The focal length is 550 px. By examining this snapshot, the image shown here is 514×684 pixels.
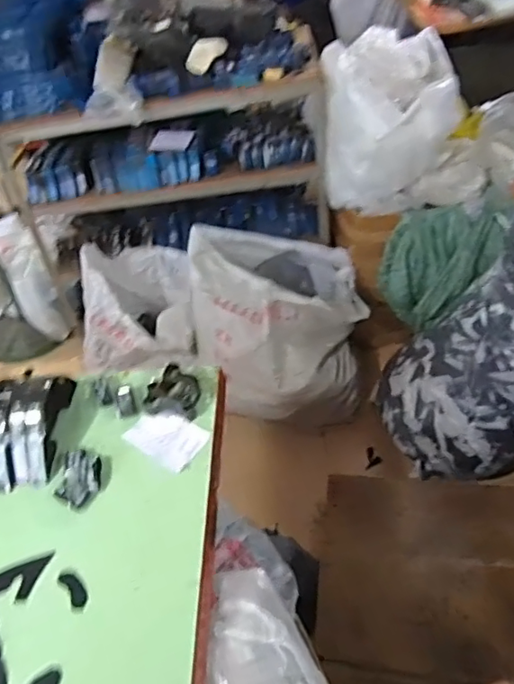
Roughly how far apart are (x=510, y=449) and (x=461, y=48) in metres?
1.31

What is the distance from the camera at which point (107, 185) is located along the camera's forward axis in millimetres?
1867

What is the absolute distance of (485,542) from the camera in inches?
60.85

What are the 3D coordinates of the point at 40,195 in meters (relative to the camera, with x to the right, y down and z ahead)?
(-0.760, -0.513, 1.860)

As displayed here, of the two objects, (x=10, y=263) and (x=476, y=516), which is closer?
(x=476, y=516)

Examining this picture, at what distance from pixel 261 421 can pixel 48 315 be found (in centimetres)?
114.4

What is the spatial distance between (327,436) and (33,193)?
1.31 m

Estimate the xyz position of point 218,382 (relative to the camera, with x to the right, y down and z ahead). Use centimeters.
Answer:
(-8.6, 8.4, 118.0)

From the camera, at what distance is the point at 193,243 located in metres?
1.89

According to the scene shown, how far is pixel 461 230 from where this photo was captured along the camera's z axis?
181.3 centimetres

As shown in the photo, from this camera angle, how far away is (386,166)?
1.64 meters

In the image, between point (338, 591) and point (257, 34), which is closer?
point (338, 591)

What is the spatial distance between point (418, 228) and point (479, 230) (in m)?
0.19

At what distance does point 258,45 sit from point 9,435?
1.42m

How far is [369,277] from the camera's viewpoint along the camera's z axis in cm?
193.3

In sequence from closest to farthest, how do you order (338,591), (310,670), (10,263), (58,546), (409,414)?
1. (310,670)
2. (58,546)
3. (338,591)
4. (409,414)
5. (10,263)

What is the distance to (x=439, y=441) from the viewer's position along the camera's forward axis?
1665 millimetres

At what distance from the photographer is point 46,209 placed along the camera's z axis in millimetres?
1885

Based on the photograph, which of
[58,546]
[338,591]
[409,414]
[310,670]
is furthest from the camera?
[409,414]

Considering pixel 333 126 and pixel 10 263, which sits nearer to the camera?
pixel 333 126

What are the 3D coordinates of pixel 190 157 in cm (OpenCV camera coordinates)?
(-22.7, -62.1, 182.9)

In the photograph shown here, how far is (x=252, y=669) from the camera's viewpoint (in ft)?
2.69

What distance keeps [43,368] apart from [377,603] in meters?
1.61
